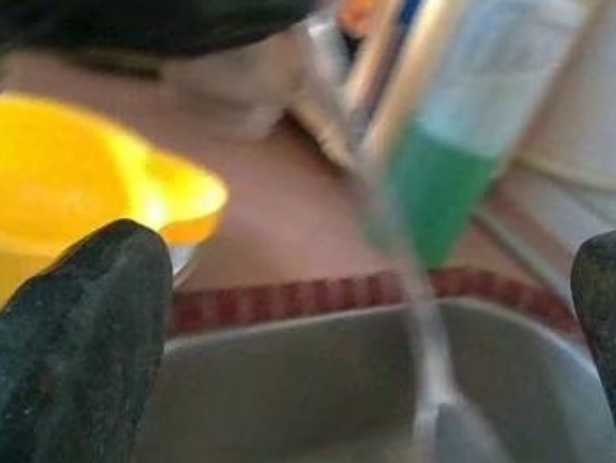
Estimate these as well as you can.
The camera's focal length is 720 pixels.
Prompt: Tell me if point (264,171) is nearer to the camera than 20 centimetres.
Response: nope

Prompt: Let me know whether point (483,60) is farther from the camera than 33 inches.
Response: nope

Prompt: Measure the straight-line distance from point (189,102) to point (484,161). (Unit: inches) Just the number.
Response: 8.1

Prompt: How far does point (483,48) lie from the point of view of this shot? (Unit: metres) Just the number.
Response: 0.358

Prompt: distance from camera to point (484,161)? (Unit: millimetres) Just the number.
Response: 386

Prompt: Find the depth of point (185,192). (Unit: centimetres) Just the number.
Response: 30.5

